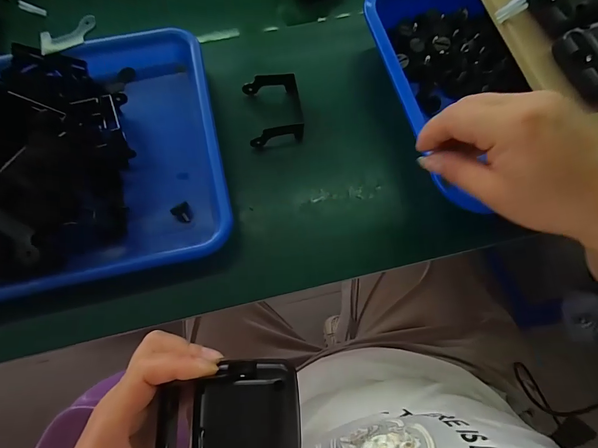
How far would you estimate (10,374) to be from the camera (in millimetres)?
985

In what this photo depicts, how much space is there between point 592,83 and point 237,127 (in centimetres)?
31.6

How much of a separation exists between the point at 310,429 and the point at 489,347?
287 mm

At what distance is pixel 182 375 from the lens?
194mm

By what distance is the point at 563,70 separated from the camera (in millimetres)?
292

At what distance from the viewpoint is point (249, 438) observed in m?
0.20

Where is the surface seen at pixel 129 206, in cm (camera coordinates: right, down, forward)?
(-15.6, -1.6, 30.9)

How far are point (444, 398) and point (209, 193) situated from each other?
0.27m

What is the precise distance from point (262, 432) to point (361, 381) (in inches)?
6.25

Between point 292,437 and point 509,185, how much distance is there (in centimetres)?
19.4

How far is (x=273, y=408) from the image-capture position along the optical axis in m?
0.20

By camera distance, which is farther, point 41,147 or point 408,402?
point 408,402

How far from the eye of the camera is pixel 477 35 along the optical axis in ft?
1.18

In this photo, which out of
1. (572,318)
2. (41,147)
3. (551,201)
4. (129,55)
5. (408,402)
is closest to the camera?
(551,201)

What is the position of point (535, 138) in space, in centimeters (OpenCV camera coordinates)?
(12.2, -4.4, 17.3)

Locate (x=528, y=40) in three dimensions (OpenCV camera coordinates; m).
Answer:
(0.211, -0.169, 0.308)

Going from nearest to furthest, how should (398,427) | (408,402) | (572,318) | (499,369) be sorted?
(572,318) < (398,427) < (408,402) < (499,369)

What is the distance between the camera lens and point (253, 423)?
0.20 meters

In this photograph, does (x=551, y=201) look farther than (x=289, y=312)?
No

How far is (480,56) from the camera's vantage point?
34.9cm

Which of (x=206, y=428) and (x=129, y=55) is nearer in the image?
(x=206, y=428)

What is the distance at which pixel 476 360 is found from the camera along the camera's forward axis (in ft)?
1.38

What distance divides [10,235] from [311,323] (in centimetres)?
73.8
